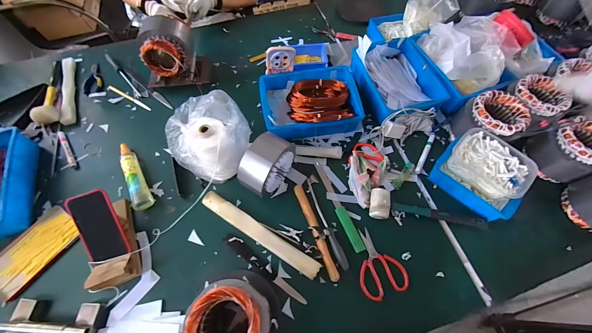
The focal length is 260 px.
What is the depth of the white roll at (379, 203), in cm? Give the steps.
Edges: (379, 187), (379, 219)
Physical size ≈ 8.3 cm
Size in pixels = 219 − 187 = 32 px
Depth = focal length × physical size / size in pixels = 260 × 8.3 / 32 = 67.4 cm
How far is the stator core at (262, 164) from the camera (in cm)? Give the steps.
Edges: (281, 138), (251, 190)
Physical size ≈ 15.3 cm
Size in pixels = √((281 − 251)² + (190 − 138)²) = 60 px
Depth = focal length × physical size / size in pixels = 260 × 15.3 / 60 = 66.3 cm
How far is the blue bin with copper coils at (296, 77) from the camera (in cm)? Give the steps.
Edges: (261, 110), (360, 96)
Physical size ≈ 30.2 cm
Size in pixels = √((360 − 261)² + (110 − 96)²) = 100 px
Depth = focal length × physical size / size in pixels = 260 × 30.2 / 100 = 78.5 cm
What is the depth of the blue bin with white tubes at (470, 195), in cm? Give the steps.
Edges: (445, 149), (521, 200)
Physical size ≈ 23.3 cm
Size in pixels = √((521 − 445)² + (200 − 149)²) = 92 px
Depth = focal length × physical size / size in pixels = 260 × 23.3 / 92 = 65.8 cm
